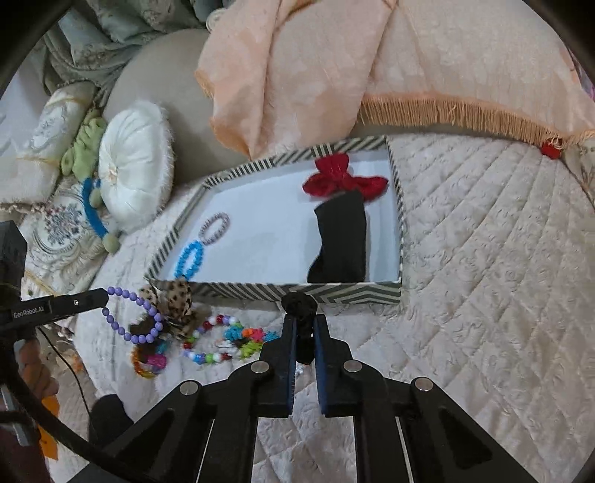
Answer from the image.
Report the depth value at the surface at (x=465, y=261).
=> 0.163 meters
Report the depth value at the cream quilted bedspread located at (x=483, y=260).
=> 0.155 meters
Report the depth value at the surface at (x=216, y=218).
=> 0.348 meters
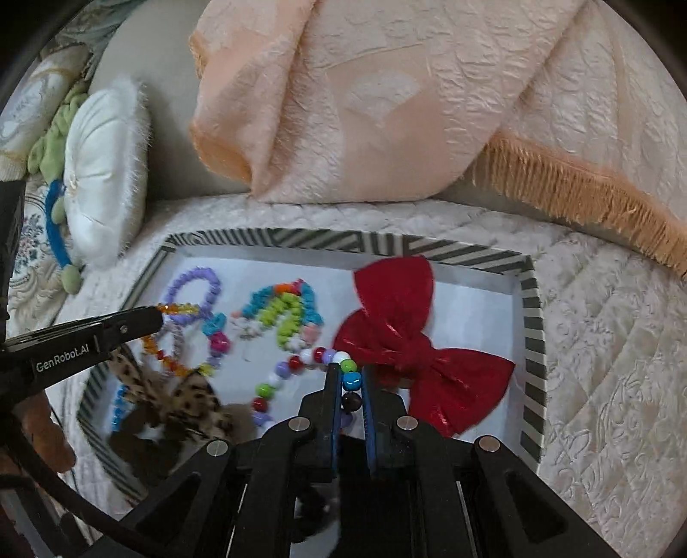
Report the depth value at the crowded striped-rim white tray located at (x=530, y=309).
=> 0.119 meters
Report the depth value at the surface at (x=408, y=251).
=> 0.161 meters
Report the depth value at the surface at (x=509, y=105).
=> 0.111 meters
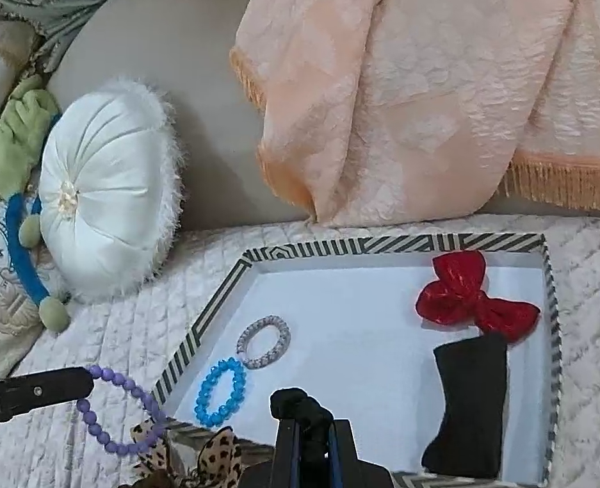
Report the depth value at the black pouch located at (x=472, y=403).
=> 0.209 meters
Report the depth value at the surface at (x=494, y=235).
=> 0.325 meters
Report the depth value at the surface at (x=235, y=166).
=> 0.617 meters
